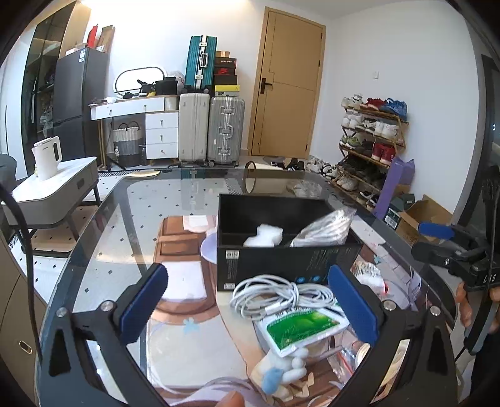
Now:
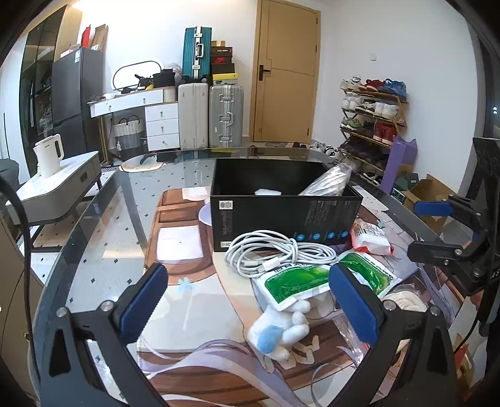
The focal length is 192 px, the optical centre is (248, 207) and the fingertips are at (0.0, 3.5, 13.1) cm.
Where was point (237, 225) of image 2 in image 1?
[240, 270]
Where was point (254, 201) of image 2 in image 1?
[259, 251]
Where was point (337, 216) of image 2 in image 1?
[337, 261]
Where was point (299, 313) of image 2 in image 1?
[298, 359]
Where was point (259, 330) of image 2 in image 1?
[262, 371]
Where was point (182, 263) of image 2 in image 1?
[186, 303]
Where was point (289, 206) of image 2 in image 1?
[292, 255]
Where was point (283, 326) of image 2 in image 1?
[284, 368]
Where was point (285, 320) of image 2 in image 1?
[285, 363]
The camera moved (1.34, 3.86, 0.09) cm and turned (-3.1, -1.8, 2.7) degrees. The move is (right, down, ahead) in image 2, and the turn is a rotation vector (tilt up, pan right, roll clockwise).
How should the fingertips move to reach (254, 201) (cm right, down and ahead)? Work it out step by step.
Match in image 1: (259, 251)
Lens distortion: small
Corrected for the turn = (259, 251) rotated by (3.1, 1.8, -2.7) degrees = (267, 240)
Shift in y = 240 - 201 = 39 px
Pixels from centre = 240 - 207 = 33 px
Depth = (focal length * move down - pixels from centre * move ahead) / shift = (192 * 3.86 - 33 * 0.09) / 39 = (741.12 - 2.97) / 39 = 738.15 / 39 = 18.9 cm
Right of the camera = (x - centre x) * depth / focal length = (254 - 248) * 18.9 / 192 = 0.6 cm
Down from the camera = (y - centre y) * depth / focal length = (201 - 207) * 18.9 / 192 = -0.6 cm
Offset = (right, down, depth) - fingertips = (0.6, -0.6, 18.9) - (0.0, 3.5, 13.1) = (0.6, -4.1, 5.8) cm
If I closed now, would that point be between the fingertips? no
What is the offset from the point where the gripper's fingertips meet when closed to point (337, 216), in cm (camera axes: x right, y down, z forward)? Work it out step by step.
Match in image 1: (337, 261)
Lens distortion: too large to triangulate
Depth: about 21.2 cm
Right of the camera: about 10.6 cm
Down from the camera: about 1.0 cm
Offset = (right, down, depth) - fingertips = (10.6, 1.0, 21.2) - (0.0, 3.5, 13.1) = (10.6, -2.5, 8.1) cm
If I closed now, would that point be between the fingertips? no
